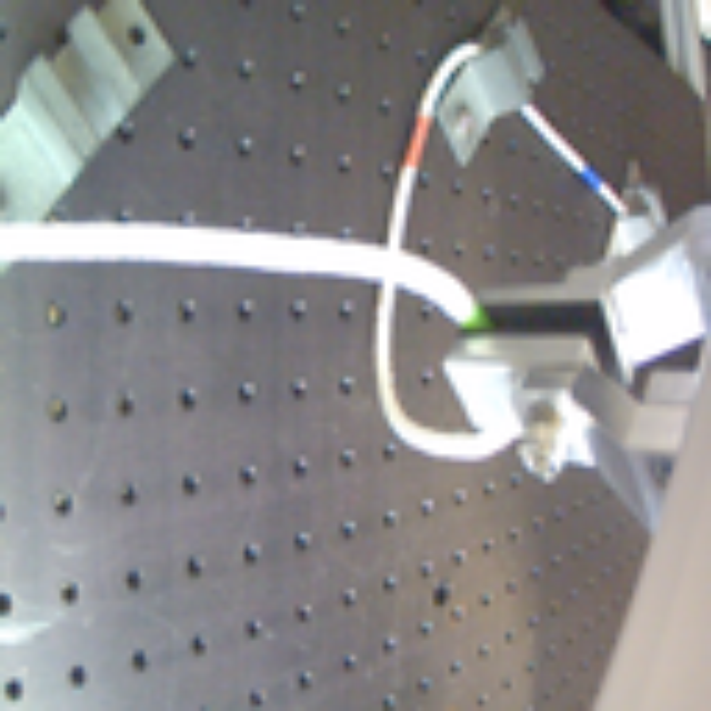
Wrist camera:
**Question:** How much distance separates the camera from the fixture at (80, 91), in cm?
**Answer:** Depth: 17.1cm.

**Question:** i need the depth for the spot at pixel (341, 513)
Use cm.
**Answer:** The spot at pixel (341, 513) sits about 27.8cm away.

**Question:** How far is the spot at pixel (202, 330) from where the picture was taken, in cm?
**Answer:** I'd estimate 23.5cm.

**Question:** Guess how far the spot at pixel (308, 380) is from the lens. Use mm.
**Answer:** Close to 266mm.

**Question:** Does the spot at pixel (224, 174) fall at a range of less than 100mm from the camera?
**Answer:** no

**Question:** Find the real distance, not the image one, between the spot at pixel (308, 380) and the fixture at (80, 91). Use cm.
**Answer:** Approximately 13.7cm.

